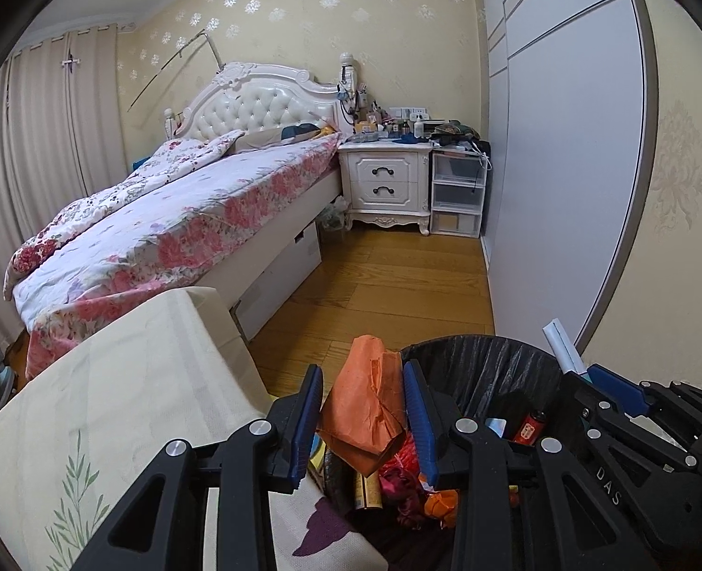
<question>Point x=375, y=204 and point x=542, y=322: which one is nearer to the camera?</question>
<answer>Point x=542, y=322.</answer>
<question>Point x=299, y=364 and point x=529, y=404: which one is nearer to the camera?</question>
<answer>Point x=529, y=404.</answer>
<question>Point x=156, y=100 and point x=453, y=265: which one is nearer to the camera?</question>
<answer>Point x=453, y=265.</answer>
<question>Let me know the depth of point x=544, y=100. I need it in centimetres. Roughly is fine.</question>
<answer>50 cm.</answer>
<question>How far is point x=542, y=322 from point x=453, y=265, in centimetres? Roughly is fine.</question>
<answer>92 cm.</answer>
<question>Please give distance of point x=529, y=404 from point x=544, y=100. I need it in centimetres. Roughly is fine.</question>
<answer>72 cm.</answer>
